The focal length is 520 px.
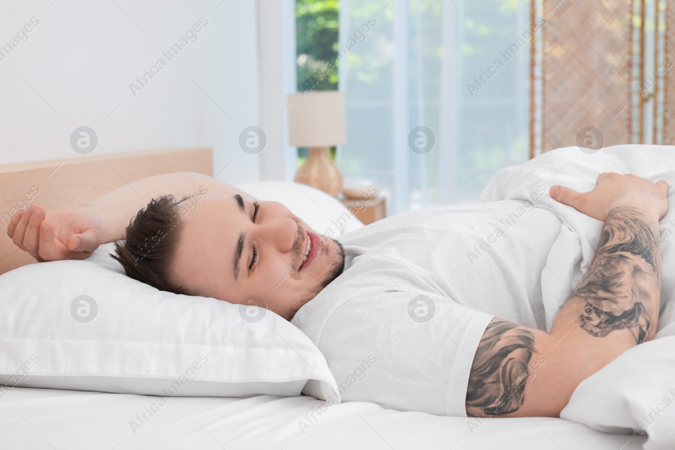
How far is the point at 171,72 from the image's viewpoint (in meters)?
2.11

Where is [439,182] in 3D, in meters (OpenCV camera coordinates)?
(0.66, -0.28, 3.36)

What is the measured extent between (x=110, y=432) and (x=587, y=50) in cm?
310

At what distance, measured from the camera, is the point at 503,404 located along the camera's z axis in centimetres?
72

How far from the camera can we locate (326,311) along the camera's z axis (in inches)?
33.9

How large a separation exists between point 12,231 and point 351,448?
2.52ft

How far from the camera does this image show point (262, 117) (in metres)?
3.39

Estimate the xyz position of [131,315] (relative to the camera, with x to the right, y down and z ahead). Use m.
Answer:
(-0.33, 0.14, 0.83)

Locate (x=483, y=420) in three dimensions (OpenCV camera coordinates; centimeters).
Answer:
(20, 27, 72)

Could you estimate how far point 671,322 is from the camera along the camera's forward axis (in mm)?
814

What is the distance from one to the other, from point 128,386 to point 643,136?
316cm

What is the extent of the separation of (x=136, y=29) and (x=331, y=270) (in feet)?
4.34

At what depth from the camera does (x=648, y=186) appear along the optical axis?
3.47 ft

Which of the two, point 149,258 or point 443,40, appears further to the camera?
point 443,40

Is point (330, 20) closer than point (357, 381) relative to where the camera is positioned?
No

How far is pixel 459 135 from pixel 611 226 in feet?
8.09

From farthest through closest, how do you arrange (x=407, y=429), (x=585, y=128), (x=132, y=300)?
(x=585, y=128) > (x=132, y=300) > (x=407, y=429)

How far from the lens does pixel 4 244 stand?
1095 millimetres

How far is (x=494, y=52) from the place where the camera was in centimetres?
321

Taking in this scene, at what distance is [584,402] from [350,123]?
291cm

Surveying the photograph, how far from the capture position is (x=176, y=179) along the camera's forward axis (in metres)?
1.36

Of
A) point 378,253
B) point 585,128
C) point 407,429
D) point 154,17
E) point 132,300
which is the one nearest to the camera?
point 407,429

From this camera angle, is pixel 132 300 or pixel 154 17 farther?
pixel 154 17
